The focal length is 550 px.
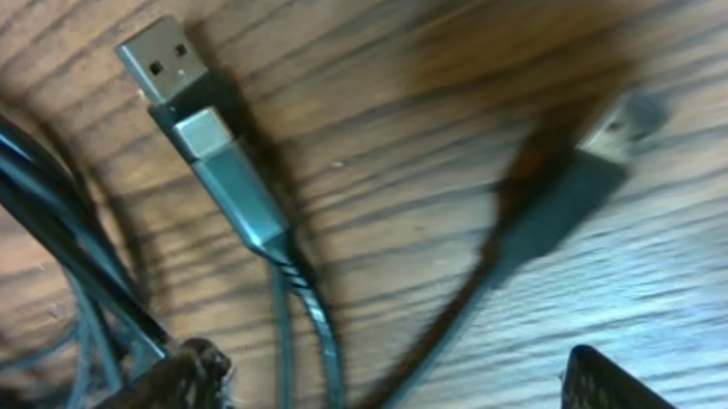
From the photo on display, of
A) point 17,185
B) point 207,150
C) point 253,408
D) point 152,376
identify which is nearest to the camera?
point 152,376

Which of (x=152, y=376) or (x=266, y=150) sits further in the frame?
(x=266, y=150)

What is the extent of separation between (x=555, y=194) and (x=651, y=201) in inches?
0.80

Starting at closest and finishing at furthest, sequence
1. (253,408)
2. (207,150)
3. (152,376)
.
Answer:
(152,376), (207,150), (253,408)

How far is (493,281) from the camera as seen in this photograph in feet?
0.391

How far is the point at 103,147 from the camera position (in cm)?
13.1

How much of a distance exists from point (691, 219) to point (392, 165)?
2.39 inches

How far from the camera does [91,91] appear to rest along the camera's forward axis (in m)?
0.125

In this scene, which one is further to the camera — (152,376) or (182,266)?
(182,266)

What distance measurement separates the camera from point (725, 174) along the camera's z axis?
99mm

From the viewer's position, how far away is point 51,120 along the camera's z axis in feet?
0.430

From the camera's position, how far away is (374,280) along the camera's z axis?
12.7cm

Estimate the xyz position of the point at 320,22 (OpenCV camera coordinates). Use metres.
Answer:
(-0.008, -0.036, 0.106)

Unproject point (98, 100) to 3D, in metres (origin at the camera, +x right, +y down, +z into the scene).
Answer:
(-0.060, -0.024, 0.126)

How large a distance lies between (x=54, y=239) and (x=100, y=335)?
29mm

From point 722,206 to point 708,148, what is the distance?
0.041 feet

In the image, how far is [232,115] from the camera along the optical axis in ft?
0.390

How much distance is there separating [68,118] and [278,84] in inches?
2.11

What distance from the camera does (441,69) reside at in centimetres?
10.4

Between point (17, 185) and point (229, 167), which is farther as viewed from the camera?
point (17, 185)

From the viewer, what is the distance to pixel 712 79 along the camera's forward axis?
0.304 ft

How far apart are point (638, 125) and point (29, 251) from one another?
15.1 centimetres

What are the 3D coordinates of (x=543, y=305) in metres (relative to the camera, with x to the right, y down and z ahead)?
(0.040, 0.022, 0.120)
